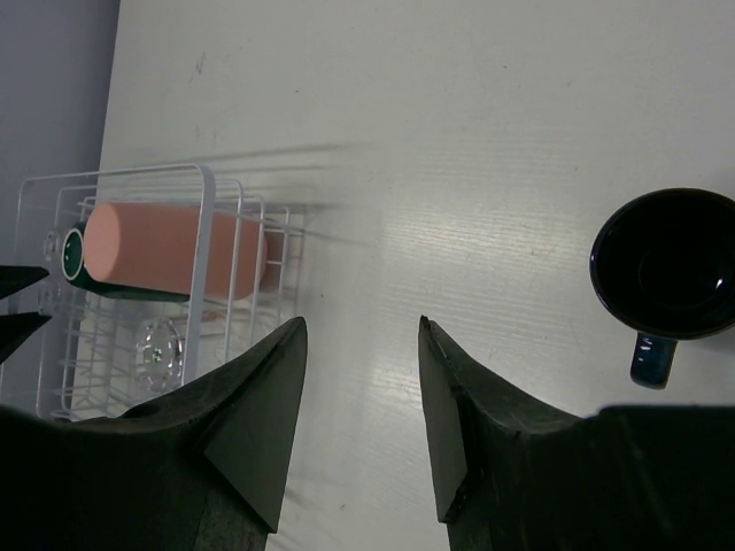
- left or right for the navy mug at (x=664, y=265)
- right
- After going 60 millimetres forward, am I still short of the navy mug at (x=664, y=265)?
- yep
